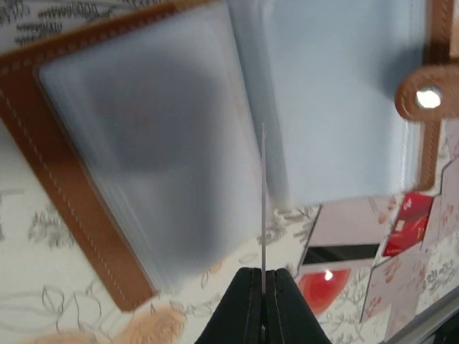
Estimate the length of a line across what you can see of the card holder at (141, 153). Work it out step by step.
True size ≈ 14.4 cm
Edge pixels: (45, 189), (448, 49)
Size in pixels = √((448 − 45)² + (189 − 49)²) = 427 px
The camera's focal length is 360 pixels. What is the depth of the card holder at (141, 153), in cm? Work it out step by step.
Distance from the camera = focal length × true size / size in pixels = 360 × 14.4 / 427 = 12.1 cm
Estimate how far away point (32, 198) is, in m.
0.111
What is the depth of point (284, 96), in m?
0.140
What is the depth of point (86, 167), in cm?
10.8
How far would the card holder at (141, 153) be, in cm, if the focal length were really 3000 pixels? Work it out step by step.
Distance from the camera = focal length × true size / size in pixels = 3000 × 14.4 / 427 = 101.2 cm
